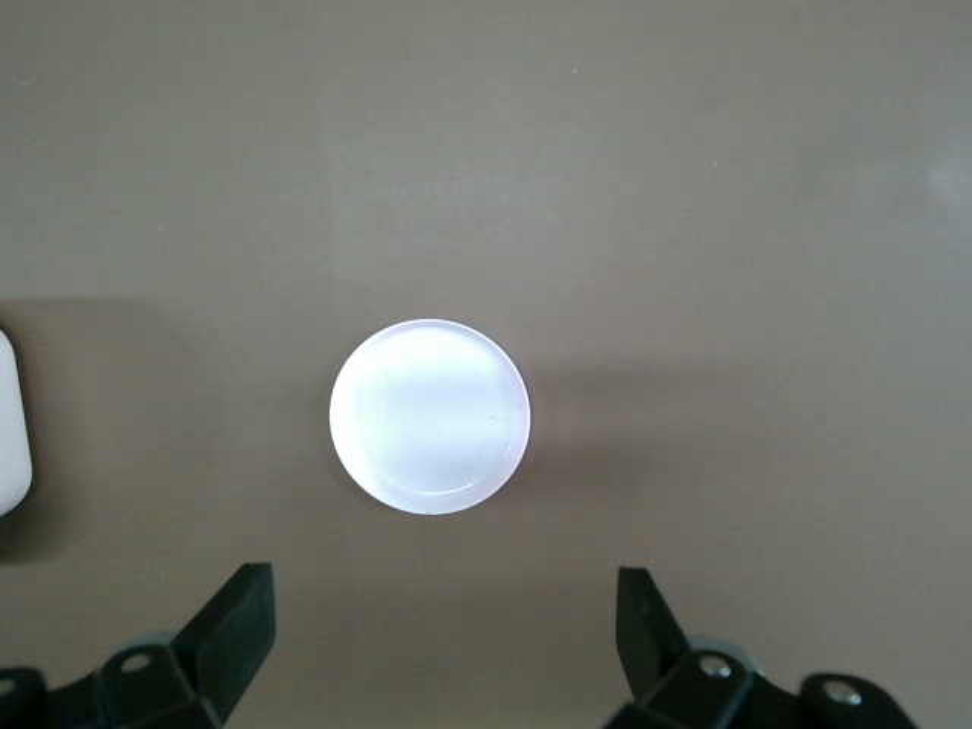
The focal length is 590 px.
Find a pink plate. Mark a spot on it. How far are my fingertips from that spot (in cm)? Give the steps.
Where the fingertips would meet: at (451, 581), depth ≈ 16.4 cm
Pink plate: at (429, 416), depth ≈ 55.7 cm
Forward = object depth − fingertip depth = 55.7 − 16.4 = 39.3 cm
Right of the fingertips ≈ -4.7 cm
Down from the fingertips ≈ -1.3 cm
Straight-line distance = √(forward² + right² + down²) = √(39.3² + (-4.7)² + (-1.3)²) = 39.6 cm
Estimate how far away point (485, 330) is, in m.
0.549
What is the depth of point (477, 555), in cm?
58.1
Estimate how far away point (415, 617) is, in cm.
59.1
